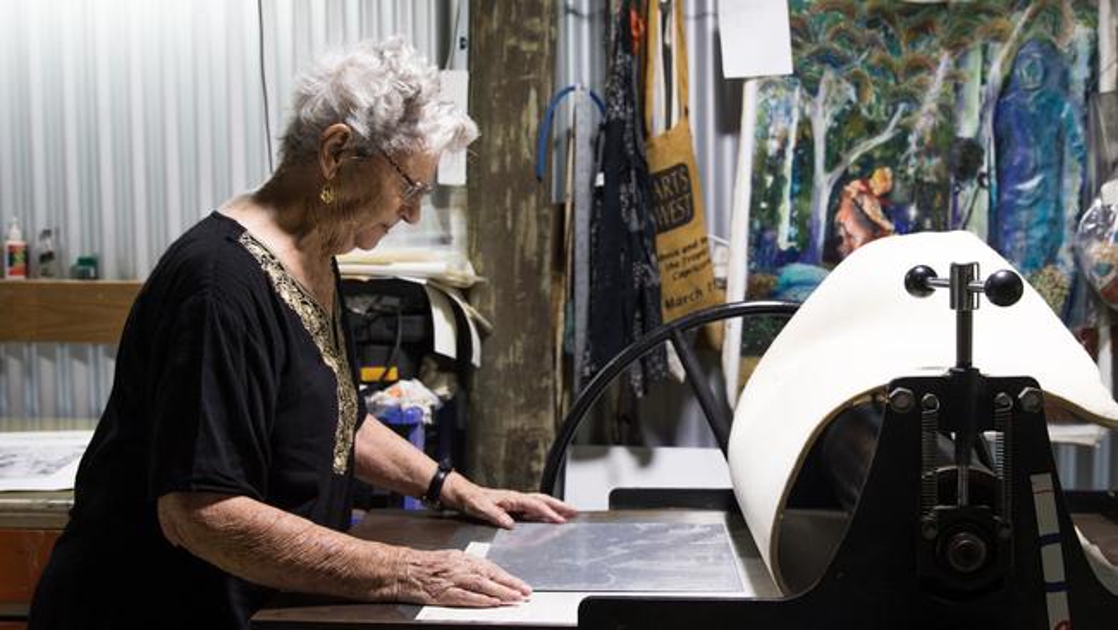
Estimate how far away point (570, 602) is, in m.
1.24
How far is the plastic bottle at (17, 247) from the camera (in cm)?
314.6
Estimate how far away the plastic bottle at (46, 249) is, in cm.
319.1
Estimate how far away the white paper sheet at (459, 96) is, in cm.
304.3
